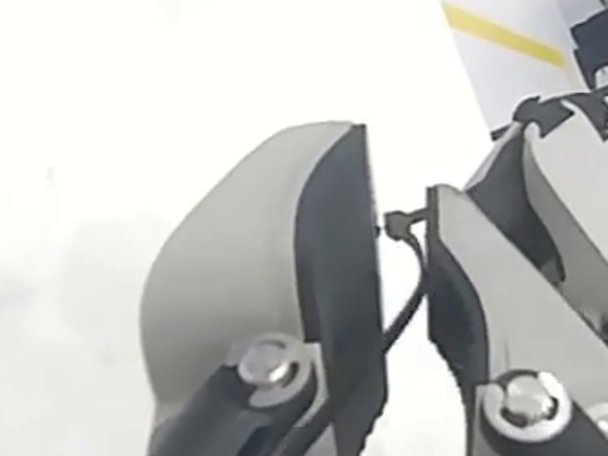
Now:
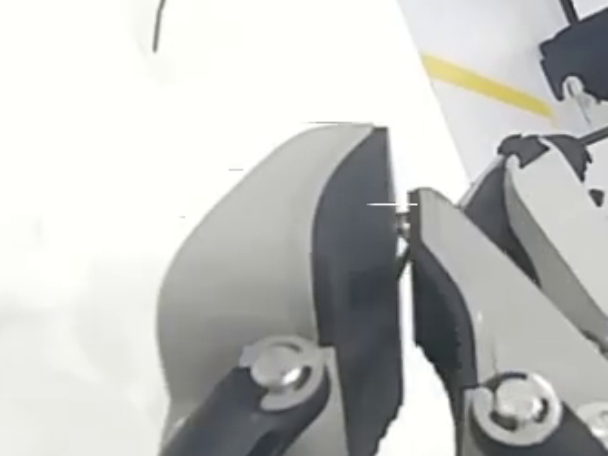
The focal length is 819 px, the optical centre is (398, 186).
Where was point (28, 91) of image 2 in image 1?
[34, 28]
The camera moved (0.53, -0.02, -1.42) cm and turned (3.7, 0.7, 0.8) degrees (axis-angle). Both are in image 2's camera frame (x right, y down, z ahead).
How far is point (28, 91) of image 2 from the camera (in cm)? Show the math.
In image 1: (34, 28)
Lens distortion: small
Without the rotation = (34, 28) rotated by (-3.7, -0.7, -0.8) degrees = (24, 87)
Parallax in x = 24 - 28 = -4 px, too small to triangulate
Estimated depth ≈ 27.8 cm
